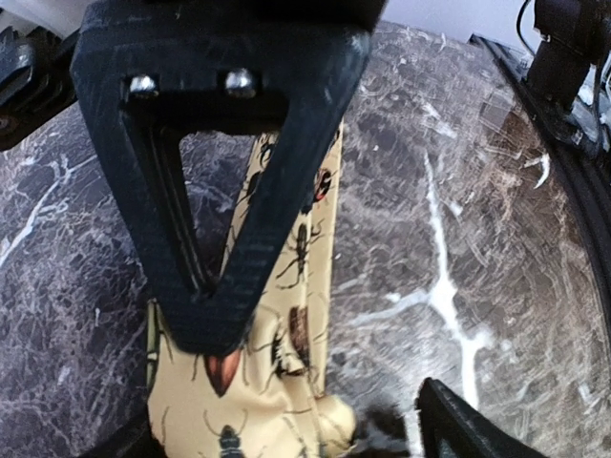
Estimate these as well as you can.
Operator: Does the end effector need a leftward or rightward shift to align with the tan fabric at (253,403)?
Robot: Left
